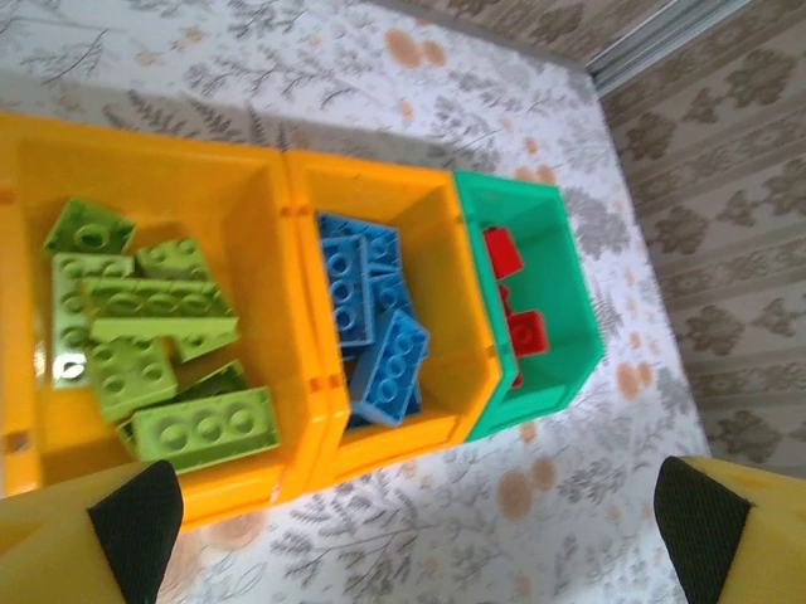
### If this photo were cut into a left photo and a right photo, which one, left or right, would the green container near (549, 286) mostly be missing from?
left

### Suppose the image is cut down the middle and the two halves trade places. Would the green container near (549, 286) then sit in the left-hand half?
yes

